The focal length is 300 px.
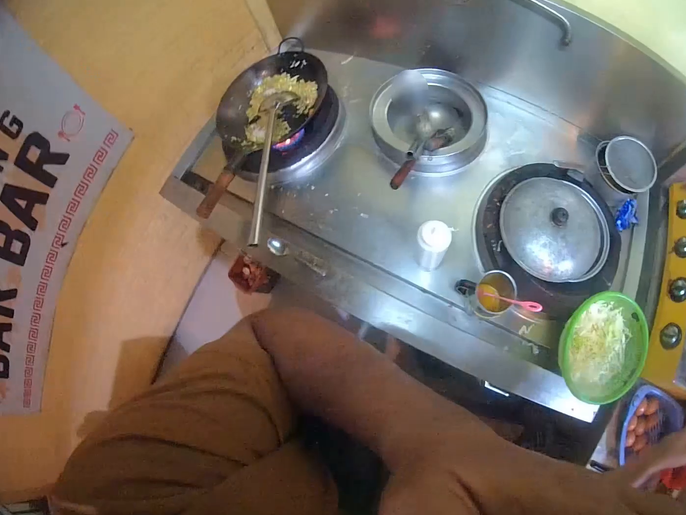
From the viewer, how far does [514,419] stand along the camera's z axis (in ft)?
2.40

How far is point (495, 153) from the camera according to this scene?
2.252ft

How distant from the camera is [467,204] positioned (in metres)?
0.67

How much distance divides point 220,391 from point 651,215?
96.6 cm

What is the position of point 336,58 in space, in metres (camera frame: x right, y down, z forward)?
(-0.041, -0.687, 0.885)

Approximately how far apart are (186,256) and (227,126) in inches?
30.00

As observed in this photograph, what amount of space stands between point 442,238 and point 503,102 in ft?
1.72

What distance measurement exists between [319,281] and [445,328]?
0.963 feet

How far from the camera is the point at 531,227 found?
50.4cm

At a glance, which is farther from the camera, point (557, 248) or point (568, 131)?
point (568, 131)

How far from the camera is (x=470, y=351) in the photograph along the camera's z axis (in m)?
0.58

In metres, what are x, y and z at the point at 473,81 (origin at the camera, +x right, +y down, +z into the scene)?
(0.370, -0.522, 0.720)

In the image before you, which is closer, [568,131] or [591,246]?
[591,246]

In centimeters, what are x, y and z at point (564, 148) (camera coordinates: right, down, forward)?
(60.4, -30.4, 62.9)

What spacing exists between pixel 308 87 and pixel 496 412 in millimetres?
1143

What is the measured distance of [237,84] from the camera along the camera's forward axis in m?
0.79

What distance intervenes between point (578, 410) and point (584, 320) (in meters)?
0.22

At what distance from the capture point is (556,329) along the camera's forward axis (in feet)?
1.79

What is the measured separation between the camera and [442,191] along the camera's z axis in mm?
704

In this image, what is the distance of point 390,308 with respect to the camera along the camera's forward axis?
629mm
